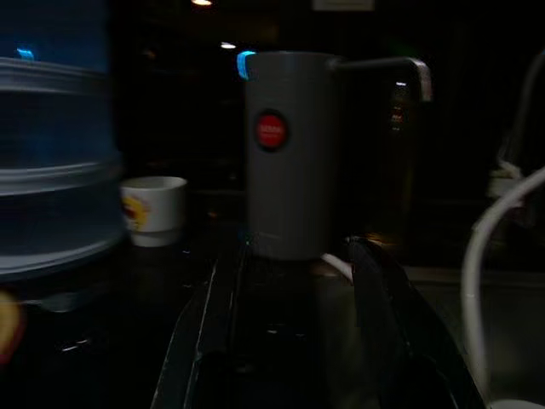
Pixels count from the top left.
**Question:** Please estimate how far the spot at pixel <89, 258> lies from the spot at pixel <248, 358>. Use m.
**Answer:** 0.249 meters

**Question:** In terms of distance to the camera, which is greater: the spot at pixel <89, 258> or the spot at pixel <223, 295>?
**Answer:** the spot at pixel <89, 258>

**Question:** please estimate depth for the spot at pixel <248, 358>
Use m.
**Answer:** 0.261 meters

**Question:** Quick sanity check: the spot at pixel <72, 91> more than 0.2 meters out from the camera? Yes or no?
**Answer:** yes

